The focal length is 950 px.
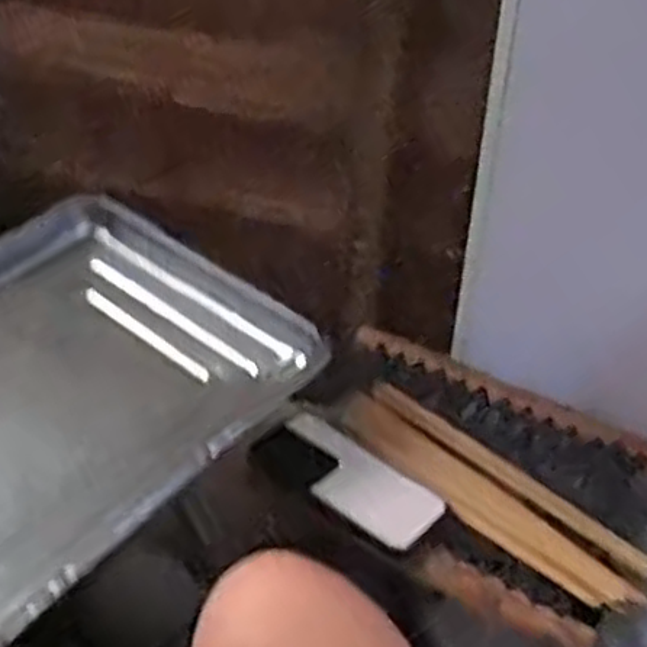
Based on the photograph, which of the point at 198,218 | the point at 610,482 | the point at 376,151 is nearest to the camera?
the point at 610,482

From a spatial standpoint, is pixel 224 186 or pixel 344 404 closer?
pixel 344 404

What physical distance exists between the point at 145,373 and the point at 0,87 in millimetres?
414

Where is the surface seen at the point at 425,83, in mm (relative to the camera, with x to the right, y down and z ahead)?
(98, -230, 906)

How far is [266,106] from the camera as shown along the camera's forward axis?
100.7 cm

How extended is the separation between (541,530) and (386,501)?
0.13 meters

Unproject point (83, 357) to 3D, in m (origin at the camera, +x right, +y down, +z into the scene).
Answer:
(-0.215, 0.030, 0.862)

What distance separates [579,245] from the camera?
1.13 meters

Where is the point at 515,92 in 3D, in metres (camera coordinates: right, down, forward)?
(0.221, -0.266, 1.082)

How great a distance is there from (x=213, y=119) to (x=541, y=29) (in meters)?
0.37

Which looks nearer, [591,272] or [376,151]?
[376,151]

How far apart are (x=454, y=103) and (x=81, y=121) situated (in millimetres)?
425

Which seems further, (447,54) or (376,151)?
(376,151)

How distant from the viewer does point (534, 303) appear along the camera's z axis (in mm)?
1221

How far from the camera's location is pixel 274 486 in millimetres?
859

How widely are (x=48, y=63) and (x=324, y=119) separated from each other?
1.018 feet

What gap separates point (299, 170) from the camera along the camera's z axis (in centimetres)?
102.8

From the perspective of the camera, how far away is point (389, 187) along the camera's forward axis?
39.18 inches

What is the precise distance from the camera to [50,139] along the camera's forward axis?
1067mm

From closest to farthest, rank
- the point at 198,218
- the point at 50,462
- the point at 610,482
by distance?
the point at 50,462, the point at 610,482, the point at 198,218

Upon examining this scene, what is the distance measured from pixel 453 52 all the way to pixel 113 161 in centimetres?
41.7

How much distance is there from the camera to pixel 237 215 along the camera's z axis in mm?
1081

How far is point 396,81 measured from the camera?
92.3cm
